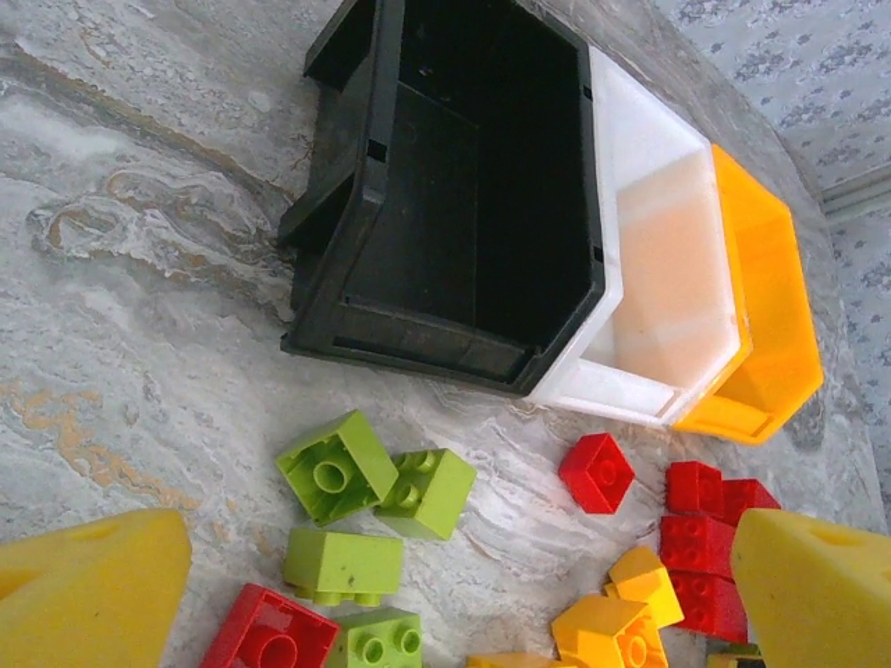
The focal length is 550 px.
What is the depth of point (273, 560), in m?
0.202
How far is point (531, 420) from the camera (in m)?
0.303
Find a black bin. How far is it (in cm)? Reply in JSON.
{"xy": [440, 235], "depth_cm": 29.0}
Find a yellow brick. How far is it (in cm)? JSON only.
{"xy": [642, 581], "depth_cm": 29.5}
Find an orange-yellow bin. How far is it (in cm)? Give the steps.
Position in the image: (749, 402)
Edge pixels: (743, 442), (776, 198)
Size in the image = √((776 − 743)² + (442 − 198)²) = 246 px
Actual size ≈ 18.3 cm
Distance from the camera = focal length × actual size ÷ size in the image = 550 × 18.3 ÷ 246 = 40.9 cm
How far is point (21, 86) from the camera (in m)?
0.187
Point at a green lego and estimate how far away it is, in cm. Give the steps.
Position in the image: (338, 469)
Edge pixels: (296, 496), (381, 445)
Size in the image = √((381 − 296)² + (496 − 445)²) = 99 px
Actual size ≈ 3.7 cm
Distance from the camera = focal length × actual size ÷ size in the image = 550 × 3.7 ÷ 99 = 20.6 cm
